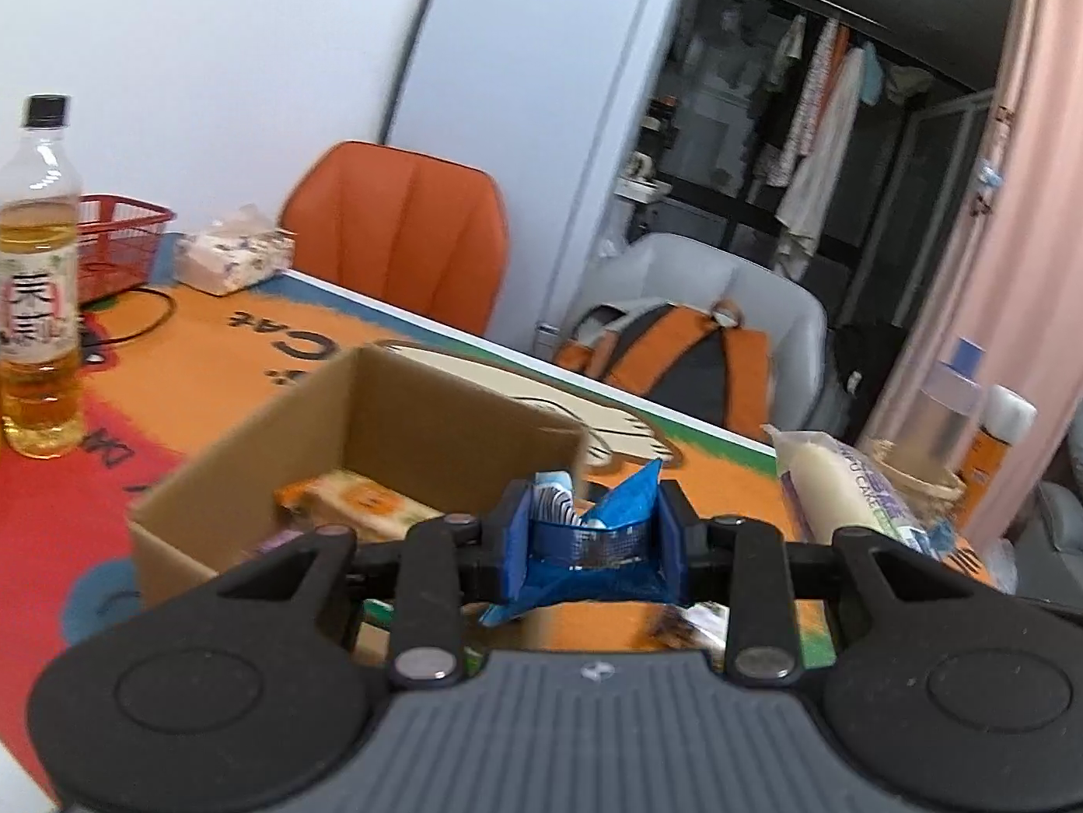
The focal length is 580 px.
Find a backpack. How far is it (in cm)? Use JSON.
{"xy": [685, 359], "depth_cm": 92.9}
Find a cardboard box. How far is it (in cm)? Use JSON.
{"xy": [391, 418], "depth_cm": 34.3}
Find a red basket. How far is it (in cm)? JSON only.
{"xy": [119, 232], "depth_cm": 43.2}
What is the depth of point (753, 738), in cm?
4.8
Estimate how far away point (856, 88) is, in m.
2.31
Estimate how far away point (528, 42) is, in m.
1.12
